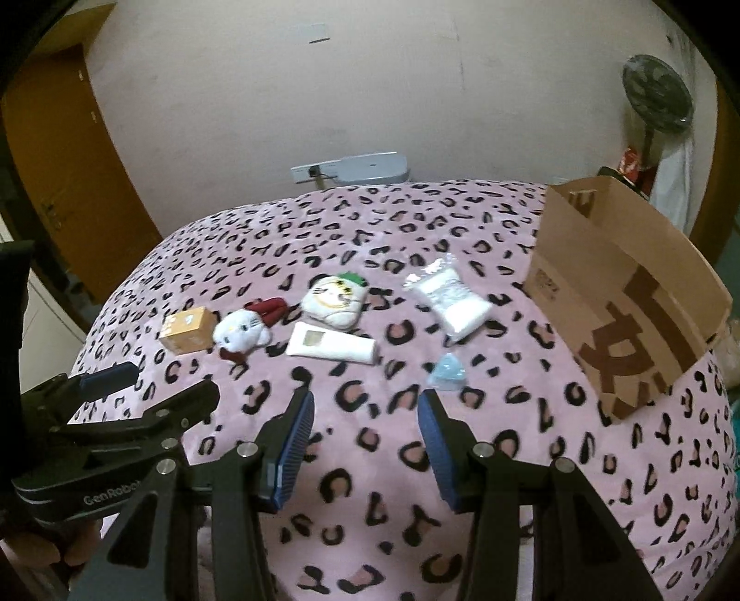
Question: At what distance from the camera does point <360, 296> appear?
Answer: About 36.0 cm

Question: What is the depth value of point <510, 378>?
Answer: About 27.7 cm

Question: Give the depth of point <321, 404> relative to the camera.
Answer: About 29.9 cm

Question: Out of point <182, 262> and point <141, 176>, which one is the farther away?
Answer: Point <141, 176>

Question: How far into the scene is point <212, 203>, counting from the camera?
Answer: About 138.6 cm

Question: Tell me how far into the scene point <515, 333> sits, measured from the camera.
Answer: About 30.8 cm

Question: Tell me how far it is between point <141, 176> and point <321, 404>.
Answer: About 190.7 cm

